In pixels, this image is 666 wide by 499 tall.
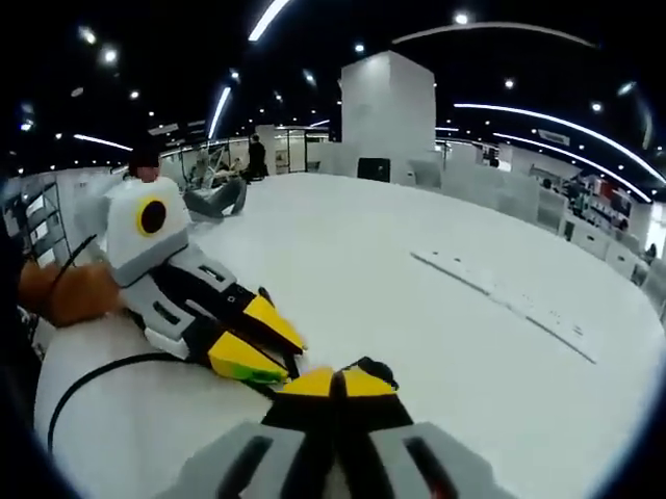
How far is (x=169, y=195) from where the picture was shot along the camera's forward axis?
0.380ft

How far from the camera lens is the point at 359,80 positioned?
7.215 feet

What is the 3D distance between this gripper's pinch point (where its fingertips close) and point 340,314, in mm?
64

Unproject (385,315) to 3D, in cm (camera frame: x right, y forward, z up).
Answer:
(4.5, 18.8, -4.6)

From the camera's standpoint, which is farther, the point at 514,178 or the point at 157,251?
the point at 514,178

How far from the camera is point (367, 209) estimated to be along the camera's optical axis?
0.542 m

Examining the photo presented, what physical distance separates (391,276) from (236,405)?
20.5 centimetres

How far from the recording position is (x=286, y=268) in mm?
265

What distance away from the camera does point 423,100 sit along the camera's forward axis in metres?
2.228

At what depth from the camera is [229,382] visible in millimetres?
122

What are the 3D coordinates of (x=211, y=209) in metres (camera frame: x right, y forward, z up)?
(-0.275, 0.422, 0.122)

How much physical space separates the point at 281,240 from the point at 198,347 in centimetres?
26.1

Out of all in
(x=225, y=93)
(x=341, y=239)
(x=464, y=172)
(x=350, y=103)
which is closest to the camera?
(x=341, y=239)

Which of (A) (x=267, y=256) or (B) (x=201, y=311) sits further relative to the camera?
(A) (x=267, y=256)

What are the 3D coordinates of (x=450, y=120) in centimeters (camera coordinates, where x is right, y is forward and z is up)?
(299.5, 422.8, 377.1)

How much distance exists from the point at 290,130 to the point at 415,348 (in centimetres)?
622.7

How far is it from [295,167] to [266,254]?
5800mm

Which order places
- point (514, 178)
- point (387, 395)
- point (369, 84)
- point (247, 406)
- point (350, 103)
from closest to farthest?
point (387, 395), point (247, 406), point (514, 178), point (369, 84), point (350, 103)

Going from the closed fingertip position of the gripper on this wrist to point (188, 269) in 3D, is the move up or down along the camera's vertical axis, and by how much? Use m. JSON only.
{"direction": "up", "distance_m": 0.051}

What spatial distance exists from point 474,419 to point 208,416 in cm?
16.6

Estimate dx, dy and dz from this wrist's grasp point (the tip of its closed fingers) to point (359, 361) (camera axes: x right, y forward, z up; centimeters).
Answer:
(0.6, 1.4, -1.3)

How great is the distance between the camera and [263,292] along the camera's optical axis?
194 mm

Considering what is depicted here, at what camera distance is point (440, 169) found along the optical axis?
196.5cm

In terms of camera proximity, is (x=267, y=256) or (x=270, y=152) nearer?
(x=267, y=256)

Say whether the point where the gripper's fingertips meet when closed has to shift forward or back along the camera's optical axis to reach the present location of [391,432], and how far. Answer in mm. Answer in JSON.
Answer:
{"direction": "back", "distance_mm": 79}

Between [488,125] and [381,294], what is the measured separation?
6.482m

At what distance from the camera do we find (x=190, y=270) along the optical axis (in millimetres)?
142
